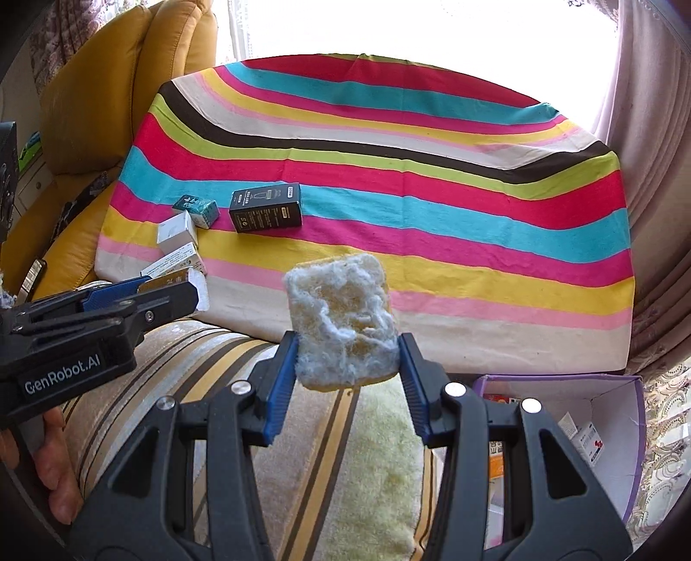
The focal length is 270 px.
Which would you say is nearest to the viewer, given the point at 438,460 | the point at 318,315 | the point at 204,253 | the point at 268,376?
the point at 268,376

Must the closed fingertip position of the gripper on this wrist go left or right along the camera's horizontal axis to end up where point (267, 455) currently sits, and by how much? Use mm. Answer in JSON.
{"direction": "left", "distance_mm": 42}

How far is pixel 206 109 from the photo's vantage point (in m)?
0.425

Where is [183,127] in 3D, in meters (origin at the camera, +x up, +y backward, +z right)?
(0.273, -0.389, -0.322)

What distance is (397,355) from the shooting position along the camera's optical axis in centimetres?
10.6

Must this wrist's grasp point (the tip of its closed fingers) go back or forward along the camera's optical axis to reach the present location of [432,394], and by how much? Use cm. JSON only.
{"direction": "back", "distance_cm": 5.6}

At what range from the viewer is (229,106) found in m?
0.467

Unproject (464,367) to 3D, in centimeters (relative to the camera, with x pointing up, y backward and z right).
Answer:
(-9.0, -21.4, 10.4)

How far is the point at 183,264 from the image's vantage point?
24.1cm

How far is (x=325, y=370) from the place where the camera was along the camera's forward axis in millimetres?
102

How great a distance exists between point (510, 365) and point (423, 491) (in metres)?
0.158

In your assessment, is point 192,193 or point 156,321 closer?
point 156,321

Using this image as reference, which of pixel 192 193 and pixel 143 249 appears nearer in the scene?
pixel 143 249

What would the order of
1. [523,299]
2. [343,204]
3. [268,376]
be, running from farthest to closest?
[343,204] → [523,299] → [268,376]

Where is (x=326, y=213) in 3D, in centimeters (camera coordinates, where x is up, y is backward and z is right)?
(6.9, -32.6, -2.9)

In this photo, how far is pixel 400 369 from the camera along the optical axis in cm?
10.4

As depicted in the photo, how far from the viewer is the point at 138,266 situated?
27.1 centimetres

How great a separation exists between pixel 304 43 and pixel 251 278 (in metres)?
0.652

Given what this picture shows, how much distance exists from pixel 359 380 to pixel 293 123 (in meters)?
0.551

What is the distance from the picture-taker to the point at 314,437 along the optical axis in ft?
0.403

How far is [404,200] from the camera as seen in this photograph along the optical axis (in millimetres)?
348

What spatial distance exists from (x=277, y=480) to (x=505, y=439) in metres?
0.104

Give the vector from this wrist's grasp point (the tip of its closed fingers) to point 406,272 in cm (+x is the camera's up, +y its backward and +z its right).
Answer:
(3.2, -14.6, 5.8)

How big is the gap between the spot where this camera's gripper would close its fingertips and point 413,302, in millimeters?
139

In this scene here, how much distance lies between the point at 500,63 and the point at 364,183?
0.508 metres

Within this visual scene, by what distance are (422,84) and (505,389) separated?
61.8 centimetres

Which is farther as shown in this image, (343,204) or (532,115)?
(532,115)
